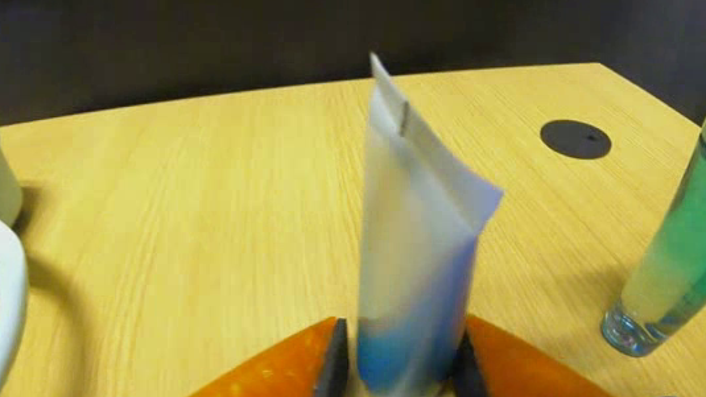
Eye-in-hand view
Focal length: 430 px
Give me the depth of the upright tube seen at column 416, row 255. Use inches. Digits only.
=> 3.6
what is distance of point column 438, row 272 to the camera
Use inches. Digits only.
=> 3.6
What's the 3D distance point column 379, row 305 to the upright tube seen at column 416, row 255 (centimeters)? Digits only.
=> 2.5
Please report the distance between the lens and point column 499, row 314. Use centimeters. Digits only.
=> 16.4
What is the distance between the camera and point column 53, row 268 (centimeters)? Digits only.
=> 19.6
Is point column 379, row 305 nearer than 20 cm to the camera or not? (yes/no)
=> Yes
